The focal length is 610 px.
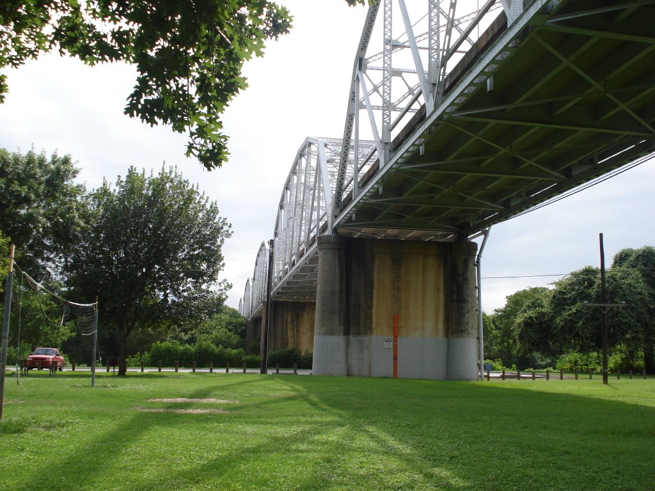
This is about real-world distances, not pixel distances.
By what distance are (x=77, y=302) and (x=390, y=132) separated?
21.5 m

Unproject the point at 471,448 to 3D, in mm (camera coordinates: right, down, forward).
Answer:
(2079, 2927, 8781)

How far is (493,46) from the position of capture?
13727 mm

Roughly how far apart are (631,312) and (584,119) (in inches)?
1258

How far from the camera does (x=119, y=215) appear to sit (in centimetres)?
3425

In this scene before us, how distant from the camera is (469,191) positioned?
27.2 meters

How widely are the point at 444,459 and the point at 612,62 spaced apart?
11.5 m

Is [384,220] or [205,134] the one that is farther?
[384,220]

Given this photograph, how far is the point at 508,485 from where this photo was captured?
6.64 metres

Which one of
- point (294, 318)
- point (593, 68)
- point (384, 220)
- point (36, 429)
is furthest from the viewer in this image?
point (294, 318)

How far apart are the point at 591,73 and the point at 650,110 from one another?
3.90 metres

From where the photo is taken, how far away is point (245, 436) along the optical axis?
9.35m

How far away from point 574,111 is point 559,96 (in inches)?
73.3

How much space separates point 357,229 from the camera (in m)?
36.4

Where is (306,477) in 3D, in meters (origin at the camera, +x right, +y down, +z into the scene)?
(-0.24, 2.59, 6.80)

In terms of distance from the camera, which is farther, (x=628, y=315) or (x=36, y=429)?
(x=628, y=315)

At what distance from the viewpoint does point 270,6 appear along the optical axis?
761 centimetres

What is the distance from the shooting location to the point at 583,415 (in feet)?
44.7

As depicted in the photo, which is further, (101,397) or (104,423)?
(101,397)

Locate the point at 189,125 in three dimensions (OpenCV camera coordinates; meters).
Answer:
(-1.69, -1.47, 7.46)

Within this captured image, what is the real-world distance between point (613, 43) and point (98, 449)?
1369 cm

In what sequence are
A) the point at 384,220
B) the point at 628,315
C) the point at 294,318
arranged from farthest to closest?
the point at 294,318 > the point at 628,315 > the point at 384,220

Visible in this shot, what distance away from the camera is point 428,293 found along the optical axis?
34.6 metres
